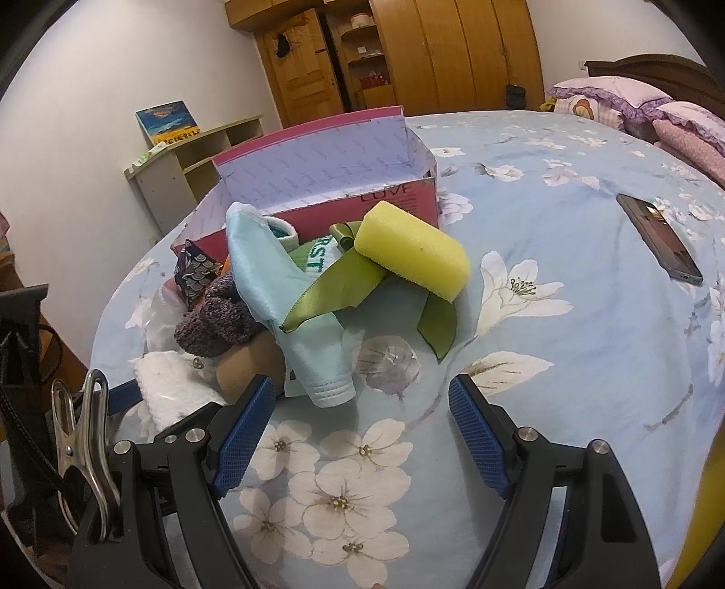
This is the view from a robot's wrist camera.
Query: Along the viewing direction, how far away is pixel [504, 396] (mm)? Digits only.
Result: 114
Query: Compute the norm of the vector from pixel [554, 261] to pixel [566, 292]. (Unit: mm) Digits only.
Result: 36
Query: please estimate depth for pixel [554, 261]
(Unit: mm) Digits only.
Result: 172
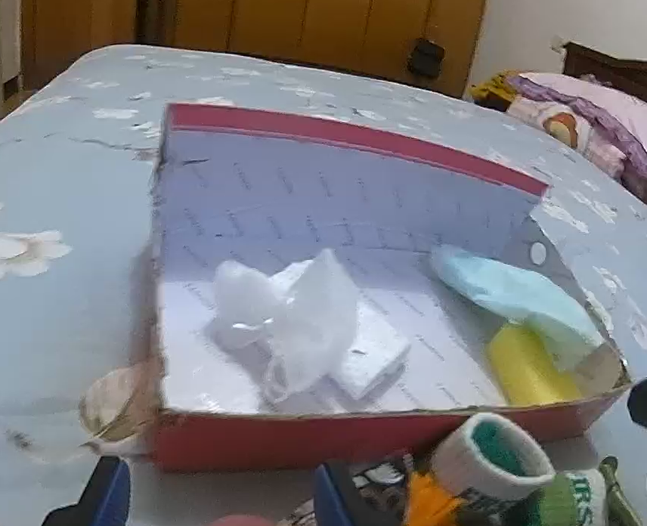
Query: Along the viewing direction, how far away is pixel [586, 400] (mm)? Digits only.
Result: 218
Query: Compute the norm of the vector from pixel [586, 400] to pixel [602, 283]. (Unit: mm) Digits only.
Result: 330
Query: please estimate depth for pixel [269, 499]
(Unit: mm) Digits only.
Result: 172
